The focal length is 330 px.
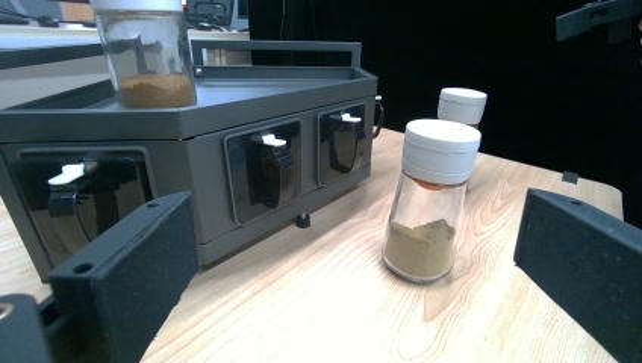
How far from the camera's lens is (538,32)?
38.88 inches

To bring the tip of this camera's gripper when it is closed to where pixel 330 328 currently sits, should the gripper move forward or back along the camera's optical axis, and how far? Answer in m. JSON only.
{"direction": "forward", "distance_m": 0.100}

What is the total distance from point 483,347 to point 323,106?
8.87 inches

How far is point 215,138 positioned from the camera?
0.223 meters

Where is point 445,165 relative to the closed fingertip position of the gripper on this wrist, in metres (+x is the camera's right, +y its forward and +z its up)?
(0.071, 0.098, 0.018)

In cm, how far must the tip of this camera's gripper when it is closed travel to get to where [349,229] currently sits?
22.6

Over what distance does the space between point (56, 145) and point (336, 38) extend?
4.874 feet

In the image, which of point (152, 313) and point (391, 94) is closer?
point (152, 313)

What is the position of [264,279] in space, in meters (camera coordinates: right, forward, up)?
(-0.044, 0.255, -0.075)

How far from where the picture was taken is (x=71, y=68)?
1.273 m

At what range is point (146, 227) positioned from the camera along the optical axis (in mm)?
73

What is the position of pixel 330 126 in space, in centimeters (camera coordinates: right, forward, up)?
(0.9, 31.9, 5.5)

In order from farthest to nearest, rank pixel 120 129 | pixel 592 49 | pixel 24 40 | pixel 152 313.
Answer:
pixel 24 40
pixel 592 49
pixel 120 129
pixel 152 313

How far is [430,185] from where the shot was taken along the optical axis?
22.5 cm

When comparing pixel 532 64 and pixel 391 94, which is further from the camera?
pixel 391 94

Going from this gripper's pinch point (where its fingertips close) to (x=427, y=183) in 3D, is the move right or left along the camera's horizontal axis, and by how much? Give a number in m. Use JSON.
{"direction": "right", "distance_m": 0.063}

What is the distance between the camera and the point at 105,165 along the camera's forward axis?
195 millimetres

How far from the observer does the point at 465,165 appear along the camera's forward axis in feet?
0.705

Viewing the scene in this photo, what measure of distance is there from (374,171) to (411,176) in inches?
10.49

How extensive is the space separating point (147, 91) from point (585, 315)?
236 millimetres

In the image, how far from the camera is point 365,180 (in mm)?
461

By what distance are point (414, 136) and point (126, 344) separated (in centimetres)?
19.2

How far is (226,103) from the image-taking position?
0.221 meters

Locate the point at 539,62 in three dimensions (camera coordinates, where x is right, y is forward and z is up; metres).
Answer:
(0.674, 1.008, 0.371)

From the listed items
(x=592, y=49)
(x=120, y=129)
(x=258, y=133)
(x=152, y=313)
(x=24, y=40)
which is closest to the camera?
(x=152, y=313)

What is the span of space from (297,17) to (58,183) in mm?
1573
